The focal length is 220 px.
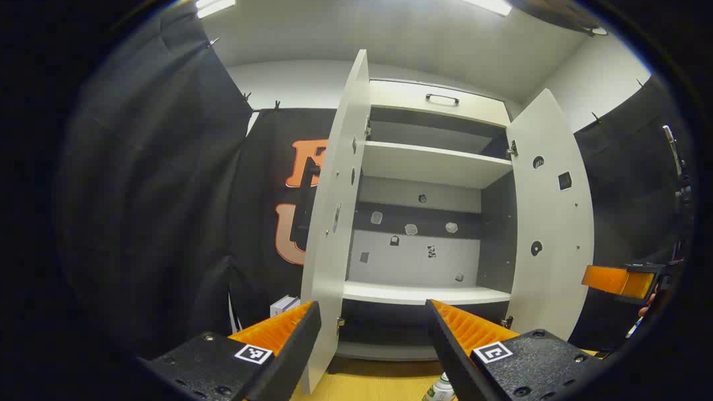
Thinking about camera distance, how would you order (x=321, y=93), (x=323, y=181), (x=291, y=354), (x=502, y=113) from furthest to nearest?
1. (x=321, y=93)
2. (x=502, y=113)
3. (x=323, y=181)
4. (x=291, y=354)

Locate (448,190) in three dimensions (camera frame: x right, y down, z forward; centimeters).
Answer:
(36.3, -4.7, 78.2)

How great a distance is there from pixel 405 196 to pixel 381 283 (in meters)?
0.38

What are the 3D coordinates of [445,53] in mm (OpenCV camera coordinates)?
(849, -1680, 1488)

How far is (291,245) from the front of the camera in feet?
3.01

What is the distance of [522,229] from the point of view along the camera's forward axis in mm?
442

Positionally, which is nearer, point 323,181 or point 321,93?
point 323,181

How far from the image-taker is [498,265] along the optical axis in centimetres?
54.1

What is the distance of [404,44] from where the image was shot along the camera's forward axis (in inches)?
58.94

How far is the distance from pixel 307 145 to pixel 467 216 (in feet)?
2.76

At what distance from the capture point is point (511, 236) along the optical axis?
50.2 centimetres

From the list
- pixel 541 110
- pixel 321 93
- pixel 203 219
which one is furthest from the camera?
pixel 321 93

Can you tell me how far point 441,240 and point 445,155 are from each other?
14.39 inches

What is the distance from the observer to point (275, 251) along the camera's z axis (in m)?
0.91

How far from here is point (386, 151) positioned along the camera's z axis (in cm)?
59.3

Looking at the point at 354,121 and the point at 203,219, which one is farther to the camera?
the point at 203,219

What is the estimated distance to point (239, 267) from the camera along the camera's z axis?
0.83 metres

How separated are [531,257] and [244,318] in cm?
113.6

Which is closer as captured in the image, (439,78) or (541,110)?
(541,110)

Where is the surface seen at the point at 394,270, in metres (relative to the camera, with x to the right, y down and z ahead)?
(0.135, 0.288, 0.719)

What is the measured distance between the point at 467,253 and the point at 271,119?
4.216 ft

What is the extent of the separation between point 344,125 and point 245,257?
0.85m

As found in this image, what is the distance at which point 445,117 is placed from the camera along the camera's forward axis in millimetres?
580
